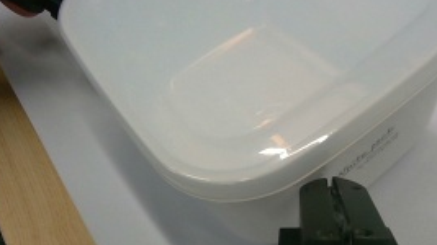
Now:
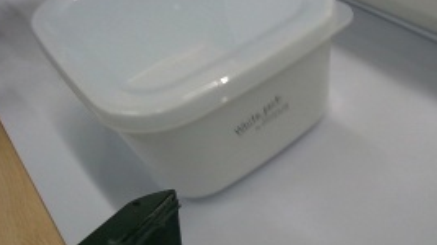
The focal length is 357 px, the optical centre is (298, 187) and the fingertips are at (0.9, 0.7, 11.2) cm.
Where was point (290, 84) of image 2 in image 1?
[408, 109]
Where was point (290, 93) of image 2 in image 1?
[404, 120]
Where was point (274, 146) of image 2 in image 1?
[369, 177]
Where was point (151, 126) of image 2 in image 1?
[238, 196]
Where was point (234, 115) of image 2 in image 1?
[340, 161]
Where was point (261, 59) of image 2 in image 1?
[388, 93]
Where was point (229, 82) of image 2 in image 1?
[347, 130]
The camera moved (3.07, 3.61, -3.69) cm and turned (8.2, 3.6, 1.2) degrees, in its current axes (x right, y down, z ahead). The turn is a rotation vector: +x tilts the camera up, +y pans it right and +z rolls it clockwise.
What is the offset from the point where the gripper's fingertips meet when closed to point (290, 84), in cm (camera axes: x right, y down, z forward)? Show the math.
Same point in image 1: (408, 109)
Lens distortion: small
Corrected for the turn = (408, 109) rotated by (-8.2, -3.6, -1.2) degrees = (381, 160)
Shift in x = 381 - 290 = 91 px
Pixels from centre = 381 - 298 = 83 px
Depth = (focal length × move right - pixels from centre × move ahead) / shift = (357 × 3.07 - 83 × (-3.69)) / 91 = (1095.99 - (-306.27)) / 91 = 1402.26 / 91 = 15.4 cm
Right of the camera = (x - centre x) × depth / focal length = (290 - 298) × 15.4 / 357 = -0.3 cm
Down from the camera = (y - centre y) × depth / focal length = (84 - 187) × 15.4 / 357 = -4.4 cm
Offset = (right, down, depth) - fingertips = (-0.3, -4.4, 15.4) - (0.9, 0.7, 11.2) = (-1.2, -5.1, 4.2) cm
Between the fingers? no
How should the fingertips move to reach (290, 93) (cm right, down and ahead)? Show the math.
Same point in image 1: (404, 120)
Lens distortion: small
Corrected for the turn = (404, 120) rotated by (-8.2, -3.6, -1.2) degrees = (378, 171)
Shift in x = 378 - 290 = 88 px
Pixels from centre = 378 - 298 = 80 px
Depth = (focal length × move right - pixels from centre × move ahead) / shift = (357 × 3.07 - 80 × (-3.69)) / 88 = (1095.99 - (-295.2)) / 88 = 1391.19 / 88 = 15.8 cm
Right of the camera = (x - centre x) × depth / focal length = (290 - 298) × 15.8 / 357 = -0.4 cm
Down from the camera = (y - centre y) × depth / focal length = (93 - 187) × 15.8 / 357 = -4.2 cm
Offset = (right, down, depth) - fingertips = (-0.4, -4.2, 15.8) - (0.9, 0.7, 11.2) = (-1.3, -4.9, 4.6) cm
Between the fingers? no
